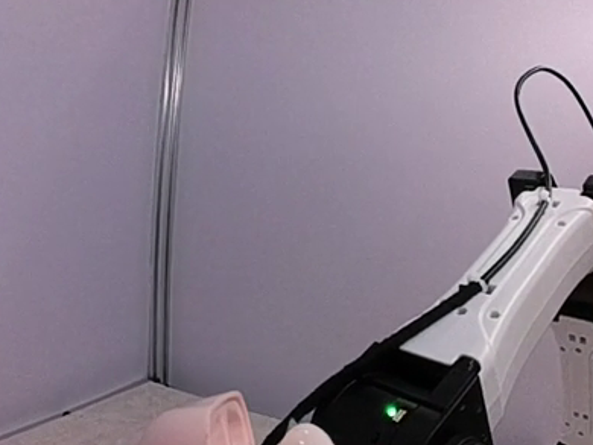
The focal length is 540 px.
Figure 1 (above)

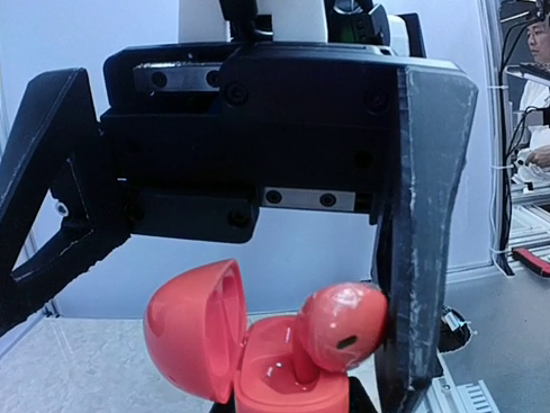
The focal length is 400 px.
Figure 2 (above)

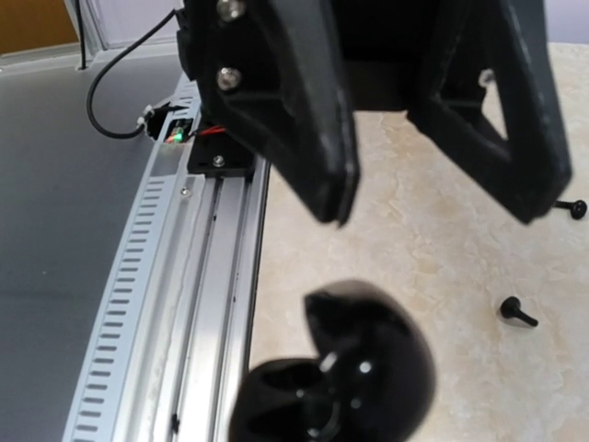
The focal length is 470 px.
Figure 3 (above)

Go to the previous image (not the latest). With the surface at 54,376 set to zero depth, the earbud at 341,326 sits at -0.51 m.
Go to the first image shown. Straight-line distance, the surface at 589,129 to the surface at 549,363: 0.36 m.
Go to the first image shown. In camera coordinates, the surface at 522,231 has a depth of 0.32 m.
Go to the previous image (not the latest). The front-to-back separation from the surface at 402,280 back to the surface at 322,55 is 0.04 m.
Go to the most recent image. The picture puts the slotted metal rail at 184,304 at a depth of 0.37 m.
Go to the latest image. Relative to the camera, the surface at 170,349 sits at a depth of 0.35 m.
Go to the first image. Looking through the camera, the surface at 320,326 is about 0.89 m away.
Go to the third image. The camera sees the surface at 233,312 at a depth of 0.37 m.
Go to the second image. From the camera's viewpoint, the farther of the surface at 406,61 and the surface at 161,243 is the surface at 161,243.
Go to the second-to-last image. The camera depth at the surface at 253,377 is 0.07 m.
